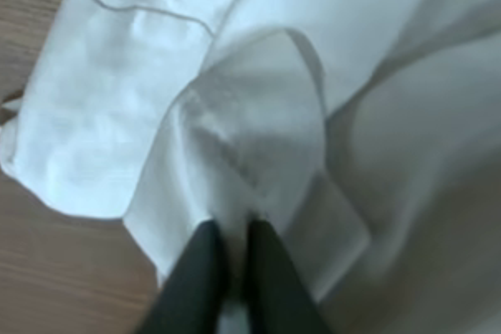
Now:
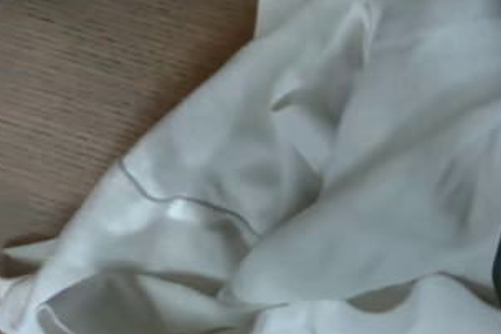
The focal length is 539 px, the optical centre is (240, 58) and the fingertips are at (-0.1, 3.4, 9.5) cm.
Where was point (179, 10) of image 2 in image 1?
out of view
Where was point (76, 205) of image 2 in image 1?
[46, 33]
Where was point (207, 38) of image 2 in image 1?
out of view
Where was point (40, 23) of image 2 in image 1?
out of view
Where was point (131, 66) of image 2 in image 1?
out of view
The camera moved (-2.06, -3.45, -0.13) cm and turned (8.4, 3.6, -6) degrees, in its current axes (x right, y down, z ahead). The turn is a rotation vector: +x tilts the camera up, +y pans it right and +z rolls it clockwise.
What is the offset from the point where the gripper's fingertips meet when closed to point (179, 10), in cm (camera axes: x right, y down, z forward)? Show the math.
Match in image 1: out of view, so can't triangulate
Estimated depth ≈ 15.7 cm
Right of the camera = (x − centre x) × depth / focal length = (179 − 240) × 15.7 / 539 = -1.8 cm
Down from the camera = (y − centre y) × depth / focal length = (10 − 58) × 15.7 / 539 = -1.4 cm
Offset = (right, down, depth) − fingertips = (-1.8, -1.4, 15.7) − (-0.1, 3.4, 9.5) = (-1.7, -4.8, 6.2) cm
Between the fingers? no
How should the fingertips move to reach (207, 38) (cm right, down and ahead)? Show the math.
Match in image 1: out of view, so can't triangulate
Estimated depth ≈ 15.9 cm
Right of the camera = (x − centre x) × depth / focal length = (207 − 240) × 15.9 / 539 = -1.0 cm
Down from the camera = (y − centre y) × depth / focal length = (38 − 58) × 15.9 / 539 = -0.6 cm
Offset = (right, down, depth) − fingertips = (-1.0, -0.6, 15.9) − (-0.1, 3.4, 9.5) = (-0.9, -4.0, 6.4) cm
Between the fingers? no
